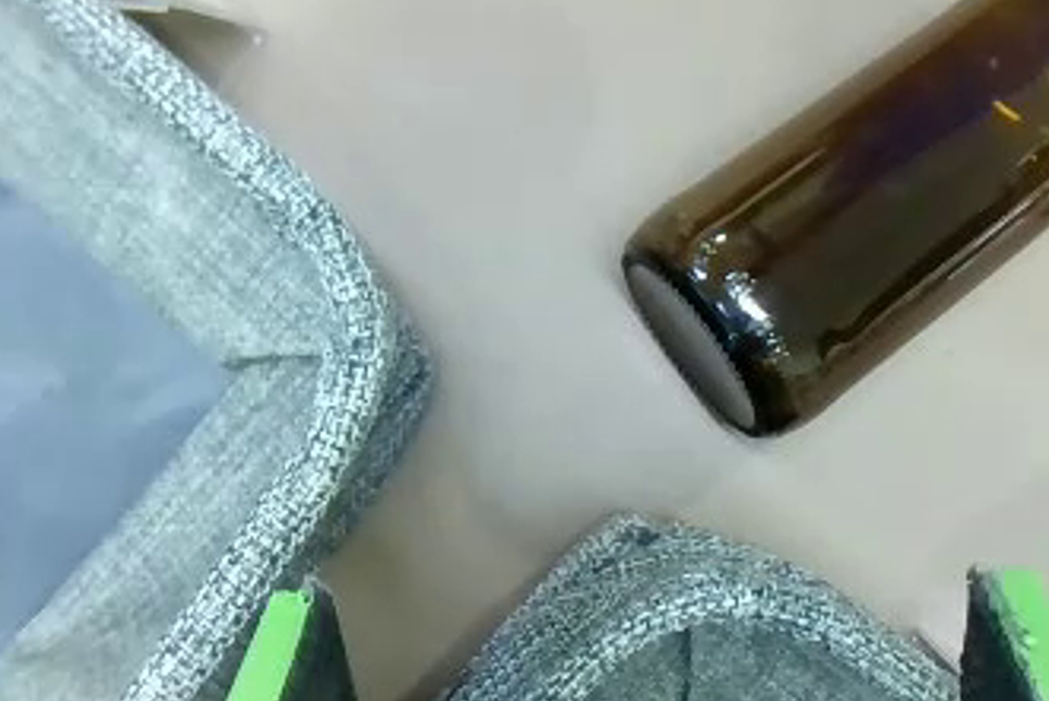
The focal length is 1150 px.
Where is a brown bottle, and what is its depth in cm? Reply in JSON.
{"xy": [854, 223], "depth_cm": 22.1}
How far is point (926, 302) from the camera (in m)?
0.228
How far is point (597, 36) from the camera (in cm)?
26.9
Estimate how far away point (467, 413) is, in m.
0.254
